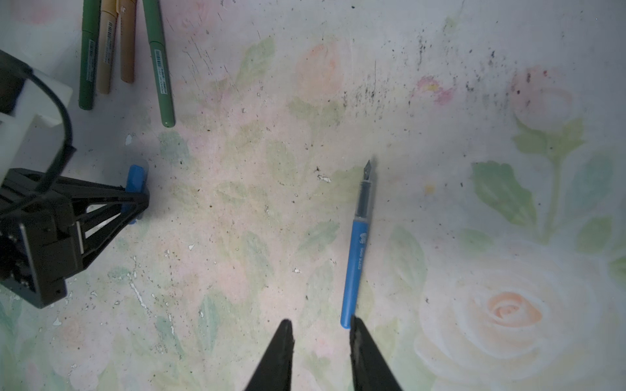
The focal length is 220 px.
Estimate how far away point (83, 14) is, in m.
0.249
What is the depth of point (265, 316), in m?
0.201
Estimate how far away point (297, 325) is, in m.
0.193
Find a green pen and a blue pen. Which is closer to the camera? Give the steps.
Green pen: pixel (155, 41), depth ≈ 22.3 cm
Blue pen: pixel (359, 224), depth ≈ 17.0 cm
Depths: 17.0 < 22.3
Closer: blue pen
